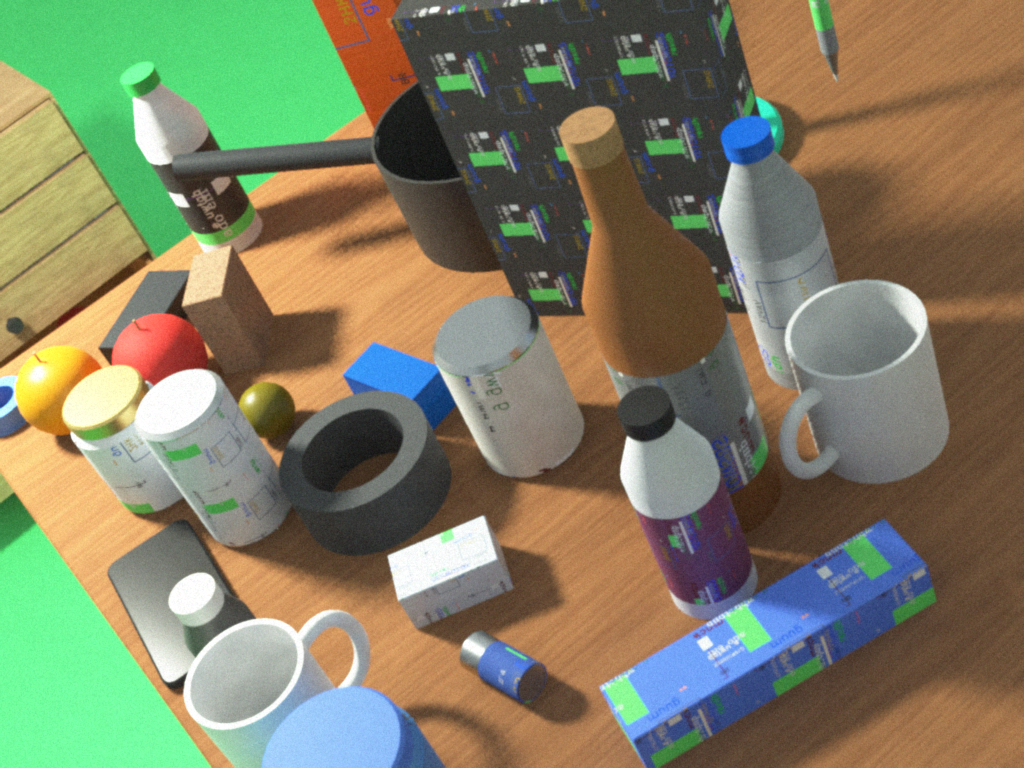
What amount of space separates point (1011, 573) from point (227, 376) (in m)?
0.65

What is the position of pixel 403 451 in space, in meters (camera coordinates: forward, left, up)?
(1.071, 0.074, -0.046)

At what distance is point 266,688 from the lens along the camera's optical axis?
3.183ft

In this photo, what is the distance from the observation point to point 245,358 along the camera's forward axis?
1262 mm

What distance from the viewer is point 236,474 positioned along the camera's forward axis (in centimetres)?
108.3

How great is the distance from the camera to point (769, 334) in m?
1.03

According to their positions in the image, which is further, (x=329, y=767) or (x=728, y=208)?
(x=728, y=208)

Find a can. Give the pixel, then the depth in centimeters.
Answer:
(213, 457), 106.6 centimeters

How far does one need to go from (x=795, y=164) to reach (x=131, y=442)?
0.54 meters

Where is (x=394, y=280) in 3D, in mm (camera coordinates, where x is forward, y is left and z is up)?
(1290, 96, 84)

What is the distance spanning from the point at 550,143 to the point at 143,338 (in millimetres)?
377

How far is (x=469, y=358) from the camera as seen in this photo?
3.342ft

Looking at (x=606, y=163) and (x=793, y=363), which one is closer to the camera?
(x=606, y=163)

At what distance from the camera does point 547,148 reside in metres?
1.07

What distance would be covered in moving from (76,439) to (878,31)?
2.367 feet

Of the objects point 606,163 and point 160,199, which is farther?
point 160,199

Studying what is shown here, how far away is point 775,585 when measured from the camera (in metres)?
0.91

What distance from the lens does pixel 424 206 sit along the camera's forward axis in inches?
48.16
